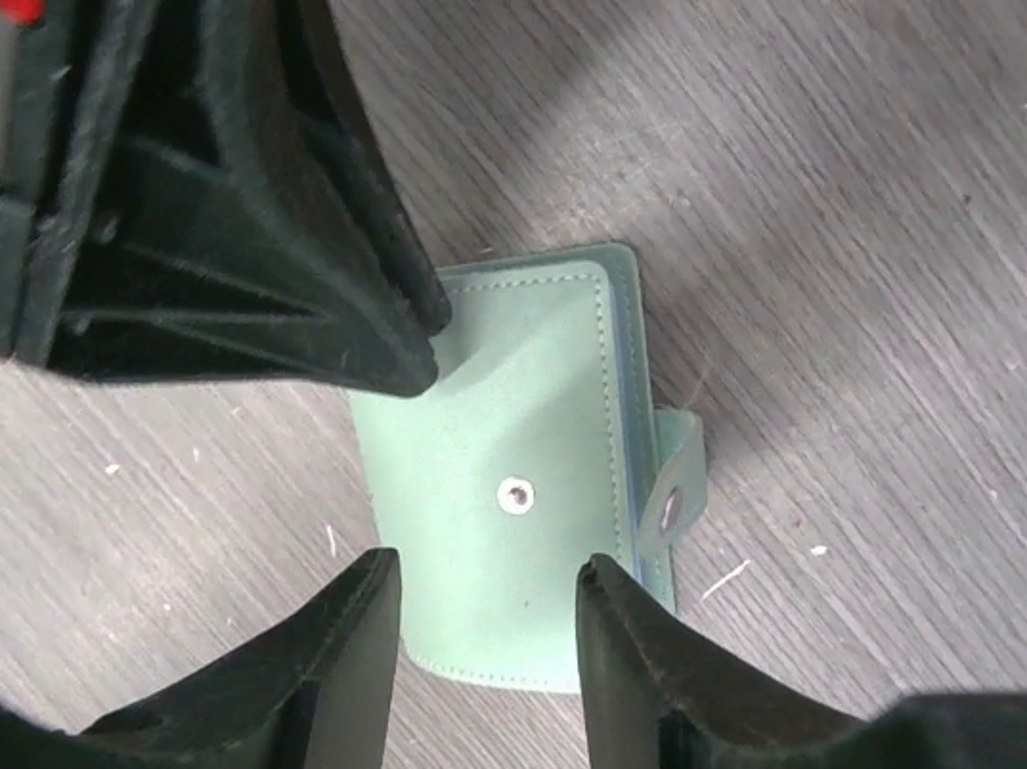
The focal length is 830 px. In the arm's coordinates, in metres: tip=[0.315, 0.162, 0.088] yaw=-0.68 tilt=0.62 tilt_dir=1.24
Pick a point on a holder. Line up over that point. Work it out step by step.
Holder: at (540, 383)
Going straight down, the gripper lands at: (534, 486)
Offset right in the picture ≈ 0.001 m
Offset up in the picture ≈ 0.024 m
Picture right, in the arm's axes = (cos(yaw), sin(yaw)) = (cos(-0.68), sin(-0.68)) = (0.778, -0.629)
Picture up, in the arm's axes = (-sin(yaw), cos(yaw)) = (0.629, 0.778)
Move = offset right × picture right + offset up × picture up = 0.001 × (0.778, -0.629) + 0.024 × (0.629, 0.778) = (0.016, 0.018) m
Goal = tip + move = (0.315, 0.162) + (0.016, 0.018) = (0.331, 0.180) m
Length of the move = √(0.016² + 0.018²) = 0.024 m
Lined up before the move (within 0.02 m)? 0.024 ≥ 0.02, so no
